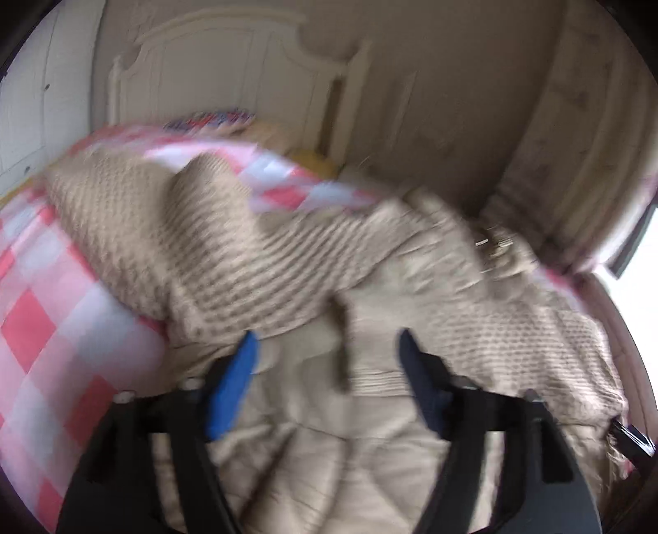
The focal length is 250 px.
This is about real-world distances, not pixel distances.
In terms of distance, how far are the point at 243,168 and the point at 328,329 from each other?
0.984 ft

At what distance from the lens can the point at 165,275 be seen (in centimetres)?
15.8

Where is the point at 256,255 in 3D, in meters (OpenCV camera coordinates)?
(-0.060, -0.014, 0.209)

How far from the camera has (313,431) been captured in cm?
11.6

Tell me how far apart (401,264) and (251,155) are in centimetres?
29.1

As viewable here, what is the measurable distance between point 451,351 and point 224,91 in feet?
4.004

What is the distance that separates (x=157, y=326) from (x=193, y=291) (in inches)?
1.78

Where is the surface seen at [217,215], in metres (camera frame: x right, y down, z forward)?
(-0.093, -0.048, 0.197)

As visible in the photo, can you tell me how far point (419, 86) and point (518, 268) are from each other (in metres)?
0.836

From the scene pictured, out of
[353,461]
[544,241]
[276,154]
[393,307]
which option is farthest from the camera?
[276,154]

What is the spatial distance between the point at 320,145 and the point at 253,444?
1048mm

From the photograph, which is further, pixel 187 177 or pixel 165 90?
pixel 165 90

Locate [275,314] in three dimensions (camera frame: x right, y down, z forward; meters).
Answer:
(-0.036, 0.029, 0.171)

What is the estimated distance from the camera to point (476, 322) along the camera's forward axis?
0.743 feet

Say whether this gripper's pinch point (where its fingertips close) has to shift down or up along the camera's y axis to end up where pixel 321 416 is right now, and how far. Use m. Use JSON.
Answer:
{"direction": "down", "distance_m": 0.045}

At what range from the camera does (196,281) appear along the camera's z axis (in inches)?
6.48

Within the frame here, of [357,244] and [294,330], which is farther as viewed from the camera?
[357,244]

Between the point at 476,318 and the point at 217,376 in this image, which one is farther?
the point at 476,318

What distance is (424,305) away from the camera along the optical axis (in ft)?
0.739

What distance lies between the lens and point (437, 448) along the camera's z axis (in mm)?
120

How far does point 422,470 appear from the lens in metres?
0.107

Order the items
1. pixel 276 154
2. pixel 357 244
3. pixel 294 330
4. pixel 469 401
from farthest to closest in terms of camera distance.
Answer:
pixel 276 154 → pixel 357 244 → pixel 294 330 → pixel 469 401

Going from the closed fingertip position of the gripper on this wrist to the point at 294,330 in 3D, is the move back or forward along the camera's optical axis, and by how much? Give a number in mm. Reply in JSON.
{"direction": "forward", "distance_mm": 37}

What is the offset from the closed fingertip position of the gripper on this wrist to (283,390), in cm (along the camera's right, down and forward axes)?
(-2.5, 3.1, 0.1)

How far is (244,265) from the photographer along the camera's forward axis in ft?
0.637

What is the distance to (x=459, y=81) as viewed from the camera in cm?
68.3

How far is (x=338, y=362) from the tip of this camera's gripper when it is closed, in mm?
36
